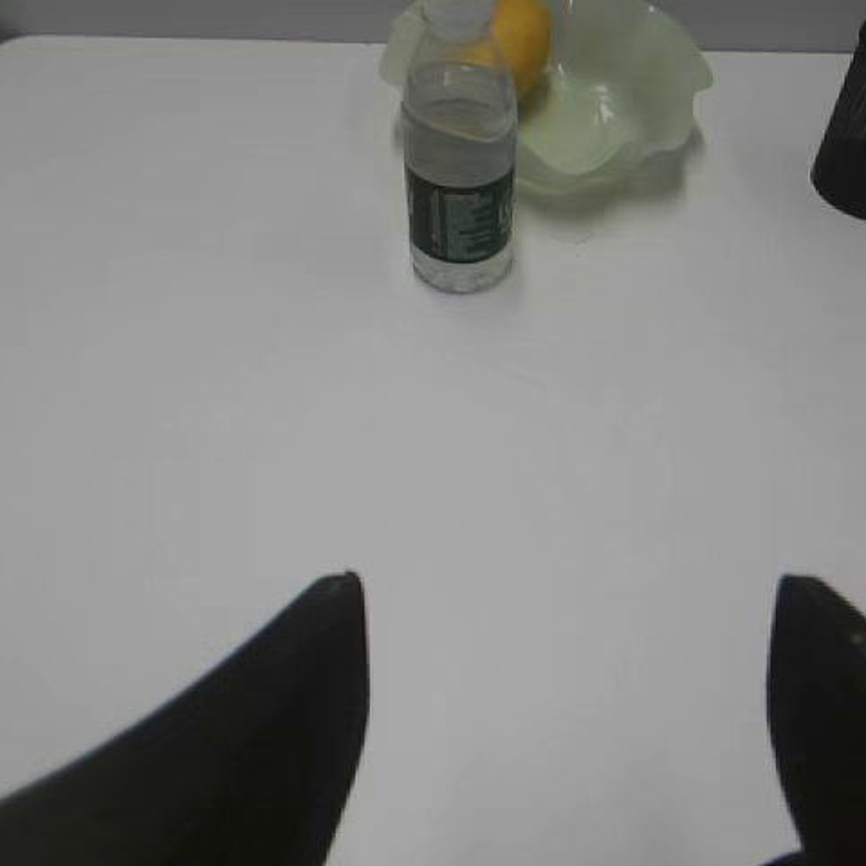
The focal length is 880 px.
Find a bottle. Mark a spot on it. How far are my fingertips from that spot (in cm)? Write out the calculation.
Where the fingertips would meet: pixel (563, 635), depth ≈ 12.0 cm
Bottle: pixel (460, 107), depth ≈ 42.9 cm
Forward = object depth - fingertip depth = 42.9 - 12.0 = 30.9 cm
Right of the fingertips ≈ -4.4 cm
Down from the fingertips ≈ -17.4 cm
Distance = sqrt(forward^2 + right^2 + down^2) = sqrt(30.9^2 + (-4.4)^2 + (-17.4)^2) = 35.7 cm
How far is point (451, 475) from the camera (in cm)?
43.1
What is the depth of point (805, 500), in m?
0.438
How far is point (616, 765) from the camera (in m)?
0.352
